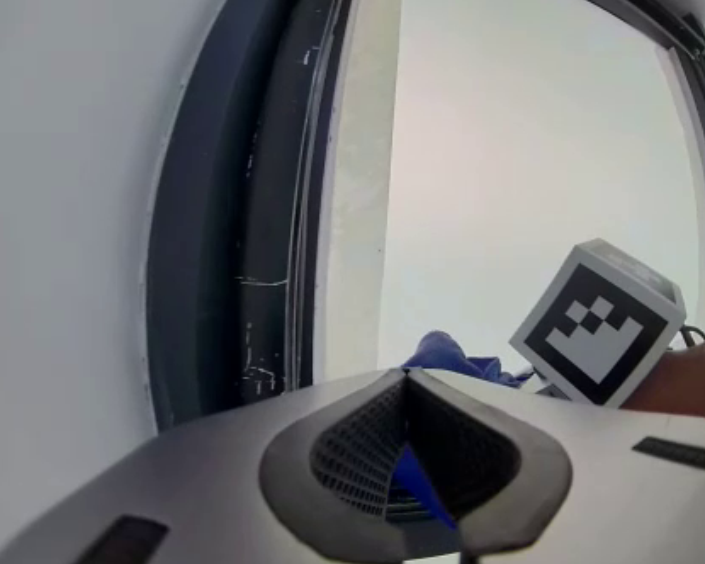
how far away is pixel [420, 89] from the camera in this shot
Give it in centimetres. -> 25.5 cm, roughly.
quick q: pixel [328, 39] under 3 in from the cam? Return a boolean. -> false
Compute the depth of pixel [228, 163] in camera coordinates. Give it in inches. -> It's about 5.5 in away.
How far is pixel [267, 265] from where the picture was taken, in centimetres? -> Pixel [267, 265] sits about 15.5 cm away.
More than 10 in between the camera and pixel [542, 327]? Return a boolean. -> false
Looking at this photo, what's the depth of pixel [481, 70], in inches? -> 9.6 in from the camera.
